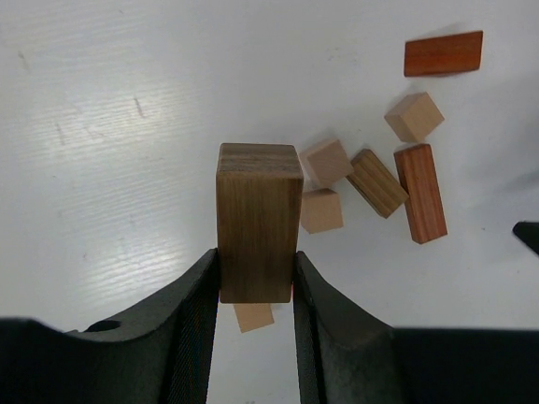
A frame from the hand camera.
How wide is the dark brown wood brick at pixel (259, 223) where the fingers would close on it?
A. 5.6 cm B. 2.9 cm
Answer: B
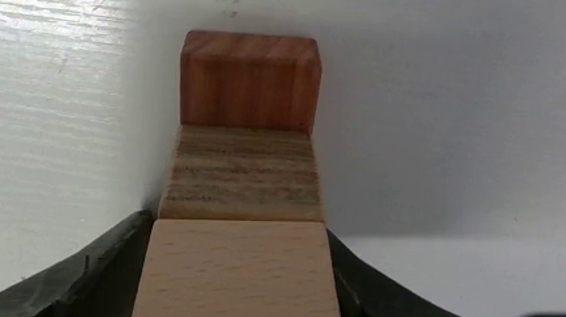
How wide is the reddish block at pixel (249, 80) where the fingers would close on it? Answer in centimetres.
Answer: 2.0 cm.
